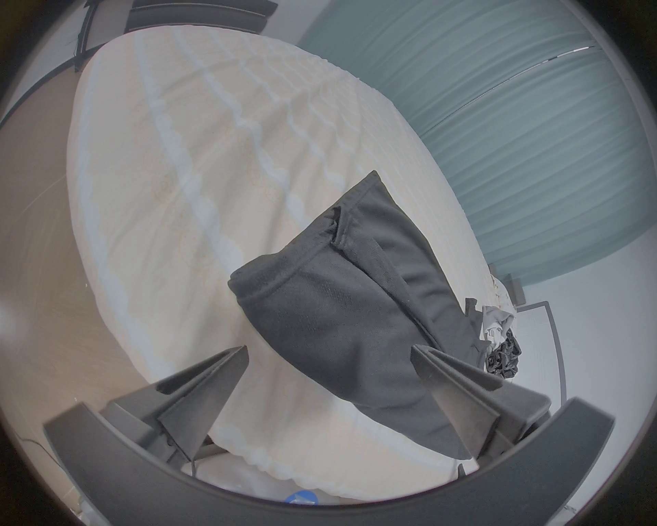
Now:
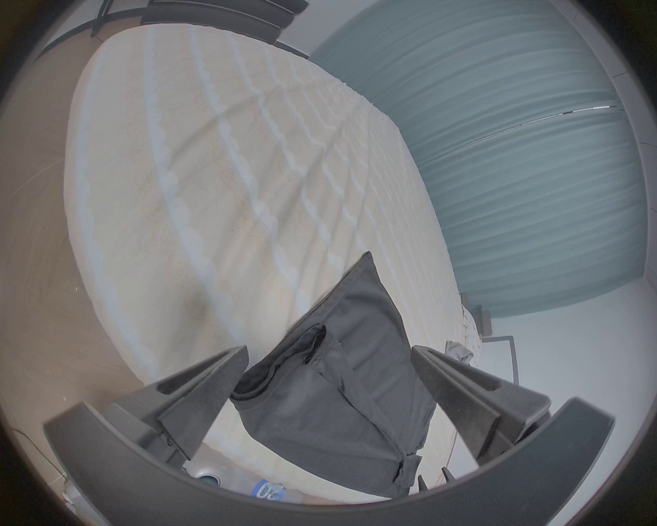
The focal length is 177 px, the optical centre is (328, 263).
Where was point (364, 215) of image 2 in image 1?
[362, 150]
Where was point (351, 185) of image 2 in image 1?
[344, 124]
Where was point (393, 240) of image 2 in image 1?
[402, 181]
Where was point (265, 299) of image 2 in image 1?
[245, 191]
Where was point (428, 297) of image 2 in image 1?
[454, 251]
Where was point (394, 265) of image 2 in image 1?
[407, 204]
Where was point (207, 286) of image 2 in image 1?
[179, 170]
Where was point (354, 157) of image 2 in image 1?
[344, 107]
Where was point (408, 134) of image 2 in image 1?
[402, 108]
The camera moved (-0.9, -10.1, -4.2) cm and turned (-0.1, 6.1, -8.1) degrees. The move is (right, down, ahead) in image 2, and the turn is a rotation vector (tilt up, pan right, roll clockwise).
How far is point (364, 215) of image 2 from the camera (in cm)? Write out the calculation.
Match in image 1: (362, 150)
Lens distortion: too large to triangulate
Estimated depth ≈ 32.6 cm
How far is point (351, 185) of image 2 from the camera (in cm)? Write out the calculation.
Match in image 1: (344, 124)
Lens distortion: too large to triangulate
Estimated depth ≈ 31.8 cm
